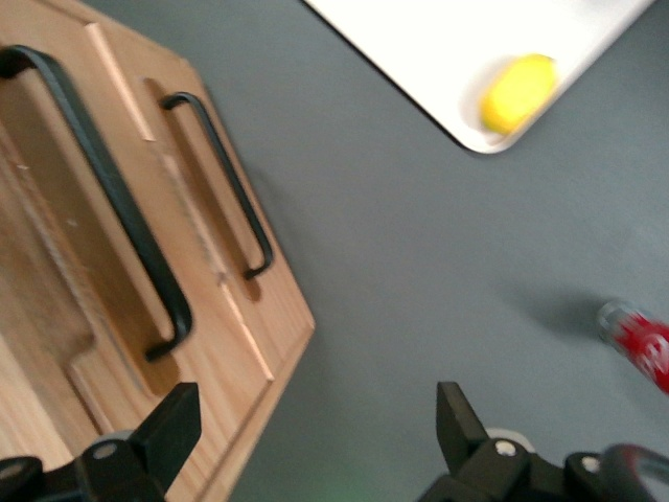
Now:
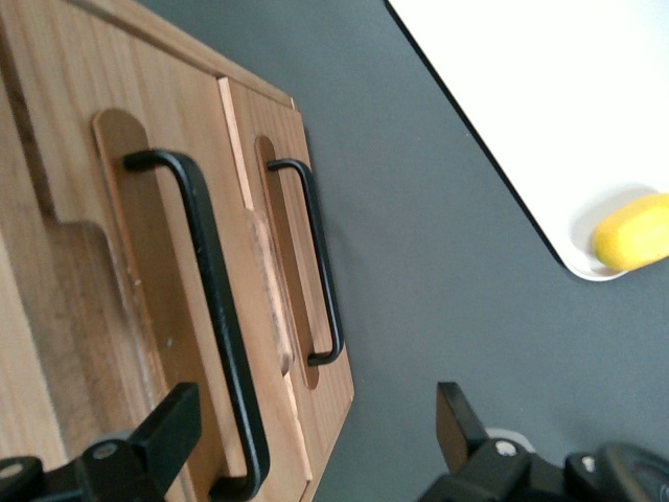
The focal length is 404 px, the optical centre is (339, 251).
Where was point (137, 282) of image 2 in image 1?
[24, 168]
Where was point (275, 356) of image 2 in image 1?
[208, 271]
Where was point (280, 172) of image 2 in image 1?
[176, 109]
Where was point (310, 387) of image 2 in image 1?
[254, 299]
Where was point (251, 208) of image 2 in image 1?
[150, 140]
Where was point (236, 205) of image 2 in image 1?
[134, 137]
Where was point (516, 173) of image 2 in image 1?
[401, 74]
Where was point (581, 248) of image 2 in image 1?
[474, 126]
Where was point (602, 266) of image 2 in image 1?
[495, 136]
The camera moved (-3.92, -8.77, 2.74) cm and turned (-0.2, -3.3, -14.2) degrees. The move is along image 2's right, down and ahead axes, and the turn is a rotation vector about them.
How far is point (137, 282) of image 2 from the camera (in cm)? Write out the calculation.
Match in image 1: (24, 168)
Lens distortion: small
Without the rotation = (24, 168) rotated by (0.2, 3.3, 14.2) degrees = (88, 101)
Shift in y = 101 - 282 = -181 px
Pixels from centre = 101 - 251 = -150 px
Depth = (focal length * move down - pixels from centre * move ahead) / shift = (404 * (-8.77) - (-150) * 2.74) / (-181) = (-3543.08 - (-411)) / (-181) = -3132.08 / (-181) = 17.3 cm
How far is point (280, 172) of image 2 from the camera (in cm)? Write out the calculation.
Match in image 1: (176, 109)
Lens distortion: small
Without the rotation = (176, 109) rotated by (0.2, 3.3, 14.2) degrees = (241, 78)
Shift in y = 78 - 172 = -94 px
Pixels from centre = 78 - 251 = -173 px
Depth = (focal length * move down - pixels from centre * move ahead) / shift = (404 * (-8.77) - (-173) * 2.74) / (-94) = (-3543.08 - (-474.02)) / (-94) = -3069.06 / (-94) = 32.6 cm
